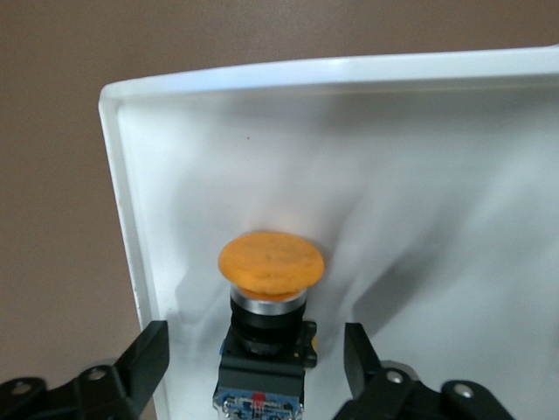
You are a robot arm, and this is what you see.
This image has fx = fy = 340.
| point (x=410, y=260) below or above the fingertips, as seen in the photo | above |
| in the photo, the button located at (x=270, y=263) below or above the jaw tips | above |
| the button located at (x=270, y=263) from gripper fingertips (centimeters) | 6 |
